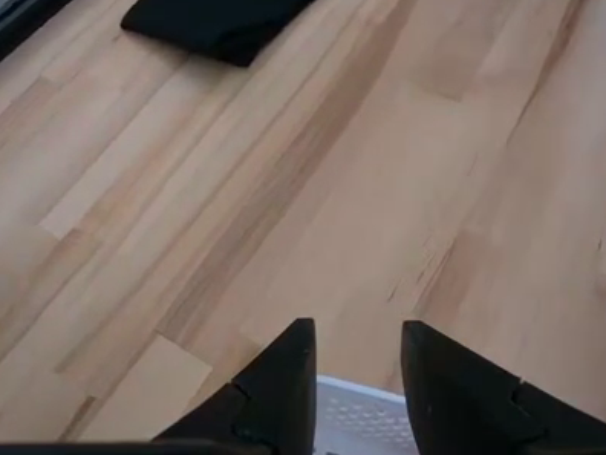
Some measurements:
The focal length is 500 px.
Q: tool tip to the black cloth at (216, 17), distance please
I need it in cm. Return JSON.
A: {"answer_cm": 37.1}
